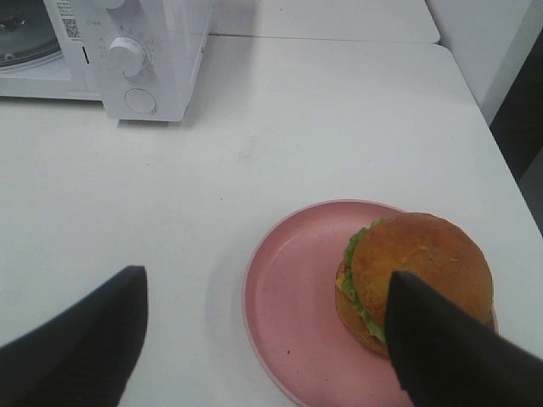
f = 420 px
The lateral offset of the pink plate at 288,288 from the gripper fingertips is 2 cm right.
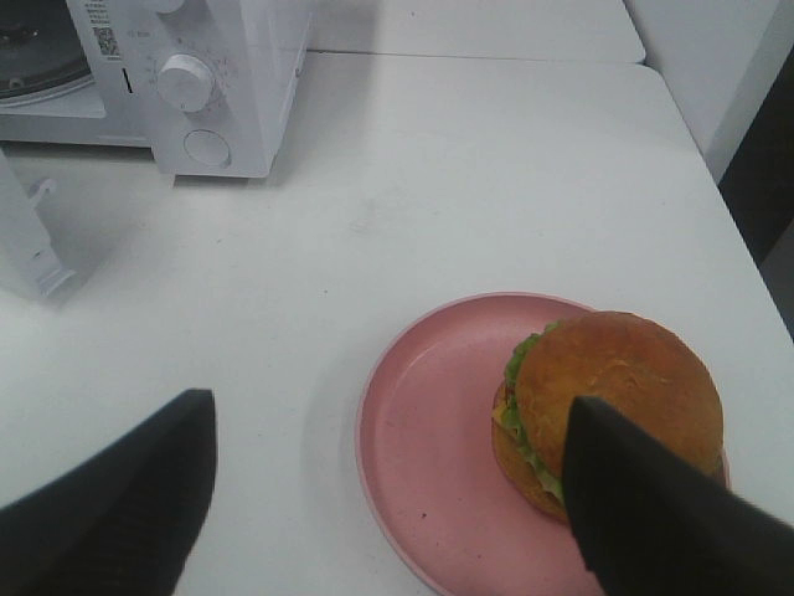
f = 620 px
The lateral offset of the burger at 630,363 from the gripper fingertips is 12 cm right.
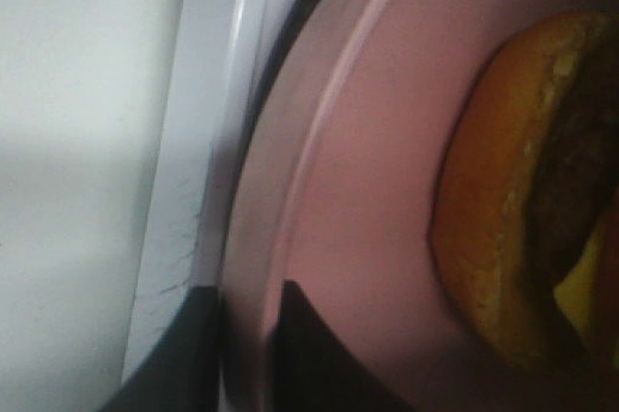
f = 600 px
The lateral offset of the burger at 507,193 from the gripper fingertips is 7 cm right.
